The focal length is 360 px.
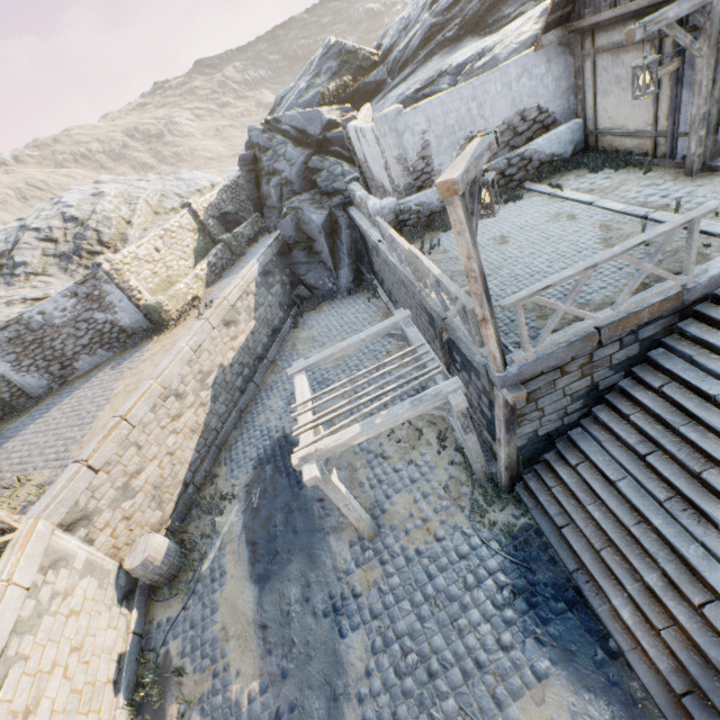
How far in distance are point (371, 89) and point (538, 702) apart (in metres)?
26.4

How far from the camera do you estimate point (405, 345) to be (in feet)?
41.8

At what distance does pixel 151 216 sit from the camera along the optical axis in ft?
73.5

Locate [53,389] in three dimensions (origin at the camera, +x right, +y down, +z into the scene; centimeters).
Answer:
(-1257, 122, 1476)

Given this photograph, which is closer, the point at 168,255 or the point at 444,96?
the point at 444,96

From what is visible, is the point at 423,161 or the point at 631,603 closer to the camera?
the point at 631,603

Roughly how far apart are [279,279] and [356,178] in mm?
5863

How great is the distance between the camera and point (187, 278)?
1590 cm

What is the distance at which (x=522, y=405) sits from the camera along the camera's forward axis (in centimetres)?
611

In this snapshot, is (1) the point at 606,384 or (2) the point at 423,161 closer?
(1) the point at 606,384

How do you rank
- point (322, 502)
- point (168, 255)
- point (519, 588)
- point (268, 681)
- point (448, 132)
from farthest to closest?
point (168, 255)
point (448, 132)
point (322, 502)
point (268, 681)
point (519, 588)

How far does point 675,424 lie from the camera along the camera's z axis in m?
5.37

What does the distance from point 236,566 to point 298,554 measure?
68.9 inches

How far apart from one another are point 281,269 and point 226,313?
5048 millimetres

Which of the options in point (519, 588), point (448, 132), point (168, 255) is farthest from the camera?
point (168, 255)

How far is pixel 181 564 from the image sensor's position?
9406mm

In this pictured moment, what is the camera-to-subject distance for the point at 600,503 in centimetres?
600

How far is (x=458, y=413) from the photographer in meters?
6.34

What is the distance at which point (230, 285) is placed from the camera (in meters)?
15.0

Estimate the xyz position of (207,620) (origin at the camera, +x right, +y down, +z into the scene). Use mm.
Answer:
(-3450, 5895, 8148)

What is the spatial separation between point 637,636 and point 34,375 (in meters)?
19.4

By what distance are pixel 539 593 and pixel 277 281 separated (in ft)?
51.1

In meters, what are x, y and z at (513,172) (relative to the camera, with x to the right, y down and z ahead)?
(4.40, -5.37, 10.31)
